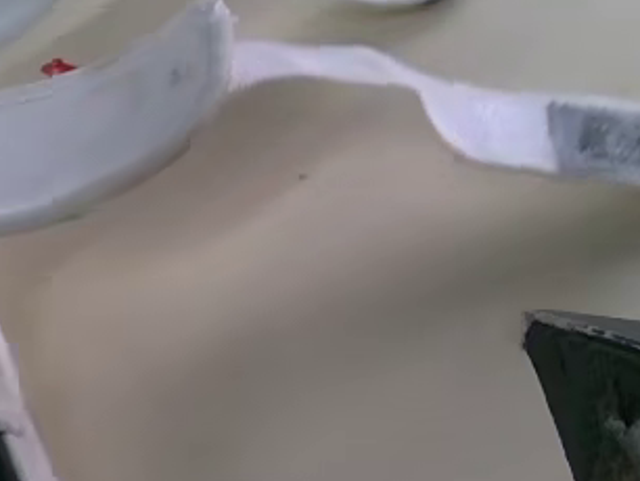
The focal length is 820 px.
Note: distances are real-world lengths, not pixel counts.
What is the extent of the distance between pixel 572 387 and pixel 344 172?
10.2cm

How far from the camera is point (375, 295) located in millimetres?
171

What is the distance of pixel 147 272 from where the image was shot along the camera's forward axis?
179 millimetres

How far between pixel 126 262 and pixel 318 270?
0.144 ft

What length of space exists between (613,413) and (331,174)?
112mm

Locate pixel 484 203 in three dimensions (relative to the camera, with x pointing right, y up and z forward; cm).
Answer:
(3.4, 0.7, 18.0)

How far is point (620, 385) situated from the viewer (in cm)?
8.4

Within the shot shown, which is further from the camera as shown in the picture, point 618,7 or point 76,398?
point 618,7

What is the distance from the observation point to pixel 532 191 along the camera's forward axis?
0.180m

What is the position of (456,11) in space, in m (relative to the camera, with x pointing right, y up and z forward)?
(0.033, 0.057, 0.218)

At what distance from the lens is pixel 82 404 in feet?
0.530

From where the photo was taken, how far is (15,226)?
0.422 ft

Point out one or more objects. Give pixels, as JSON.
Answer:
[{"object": "straps", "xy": [40, 143]}]

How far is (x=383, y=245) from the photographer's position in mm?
177

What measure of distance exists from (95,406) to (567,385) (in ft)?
0.328

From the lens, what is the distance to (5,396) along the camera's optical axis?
0.531 feet
